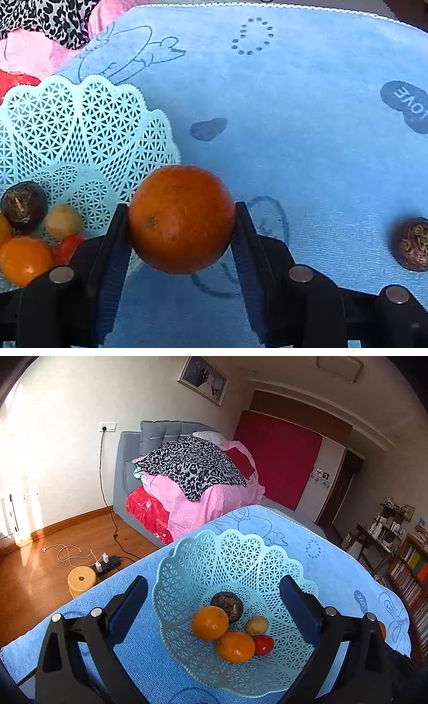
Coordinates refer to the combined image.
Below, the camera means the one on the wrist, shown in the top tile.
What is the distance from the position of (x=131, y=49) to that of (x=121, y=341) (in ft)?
1.107

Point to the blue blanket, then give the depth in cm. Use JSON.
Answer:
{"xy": [317, 108], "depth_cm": 30.2}

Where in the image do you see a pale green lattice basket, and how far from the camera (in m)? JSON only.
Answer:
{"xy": [73, 127], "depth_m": 0.271}

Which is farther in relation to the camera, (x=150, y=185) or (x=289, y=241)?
(x=289, y=241)

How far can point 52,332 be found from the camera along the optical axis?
0.189 ft

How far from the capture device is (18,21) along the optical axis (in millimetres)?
993

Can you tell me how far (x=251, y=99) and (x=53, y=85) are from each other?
0.620 ft

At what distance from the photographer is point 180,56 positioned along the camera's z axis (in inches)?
14.70

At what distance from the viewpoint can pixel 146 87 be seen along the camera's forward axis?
33.9 centimetres

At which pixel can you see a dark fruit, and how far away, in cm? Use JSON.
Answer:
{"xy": [419, 245], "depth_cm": 18.4}

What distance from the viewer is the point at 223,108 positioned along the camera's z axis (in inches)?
12.23

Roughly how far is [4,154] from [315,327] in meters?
0.287

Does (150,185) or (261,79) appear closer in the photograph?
(150,185)

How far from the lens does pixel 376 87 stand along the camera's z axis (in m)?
0.316

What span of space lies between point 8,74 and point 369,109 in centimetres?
143.1

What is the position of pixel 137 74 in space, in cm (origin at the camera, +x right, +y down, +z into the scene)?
(-8.7, -11.4, 35.7)

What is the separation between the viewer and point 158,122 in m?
0.231

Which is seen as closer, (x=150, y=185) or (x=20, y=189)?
(x=150, y=185)

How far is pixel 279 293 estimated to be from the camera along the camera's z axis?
7.8 centimetres

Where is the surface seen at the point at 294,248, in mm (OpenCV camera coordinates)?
(55, 51, 214)
